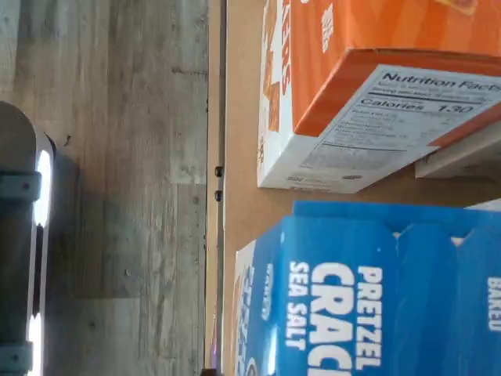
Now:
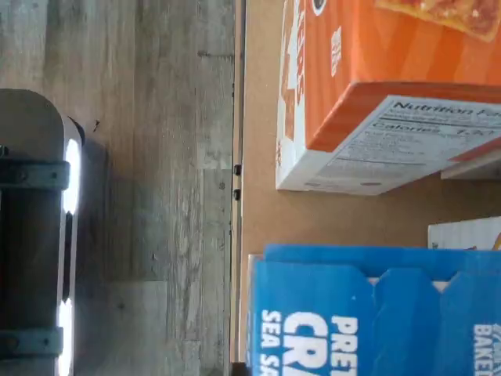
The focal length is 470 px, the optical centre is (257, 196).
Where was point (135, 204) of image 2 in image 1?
[106, 219]
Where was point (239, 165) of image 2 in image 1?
[220, 167]
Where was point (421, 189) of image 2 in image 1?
[397, 187]
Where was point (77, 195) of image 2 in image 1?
[48, 208]
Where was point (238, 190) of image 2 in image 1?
[219, 191]
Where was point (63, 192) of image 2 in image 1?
[34, 203]
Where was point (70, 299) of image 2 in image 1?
[40, 313]
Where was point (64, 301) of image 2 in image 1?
[34, 314]
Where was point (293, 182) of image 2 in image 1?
[276, 176]
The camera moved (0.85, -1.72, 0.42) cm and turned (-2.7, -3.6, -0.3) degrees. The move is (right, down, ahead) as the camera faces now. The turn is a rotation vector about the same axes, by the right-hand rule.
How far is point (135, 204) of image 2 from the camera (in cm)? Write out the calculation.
In image 1: (106, 219)
Lens distortion: small
Without the rotation = (106, 219) rotated by (2.7, 3.6, 0.3) degrees = (138, 196)
Parallax in y = 196 - 204 = -8 px, too small to triangulate
Depth by eye ≈ 104.0 cm
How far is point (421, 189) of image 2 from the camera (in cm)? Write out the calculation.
In image 1: (397, 187)
Lens distortion: small
Without the rotation = (397, 187) rotated by (2.7, 3.6, 0.3) degrees = (430, 165)
Parallax in y = 165 - 189 = -24 px
Pixels from centre = 165 - 196 = -31 px
Depth = (focal length · move down - pixels from centre · move ahead) / parallax = (470 · (-1.72) - (-31) · 0.42) / (-24) = (-808.4 - (-13.02)) / (-24) = -795.38 / (-24) = 33.1 cm
